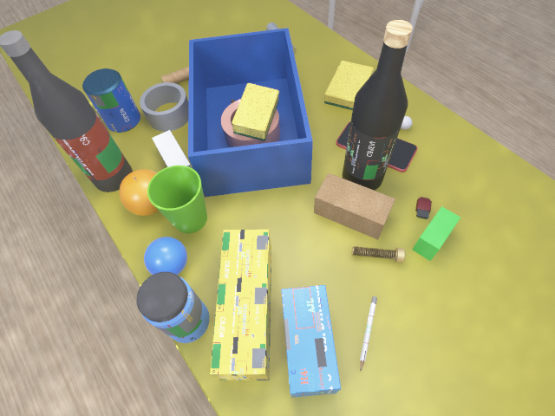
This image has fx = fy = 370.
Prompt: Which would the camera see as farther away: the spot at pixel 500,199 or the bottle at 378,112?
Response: spot at pixel 500,199

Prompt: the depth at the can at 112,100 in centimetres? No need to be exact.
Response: 71

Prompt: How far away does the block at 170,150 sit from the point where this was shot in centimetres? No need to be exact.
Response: 70

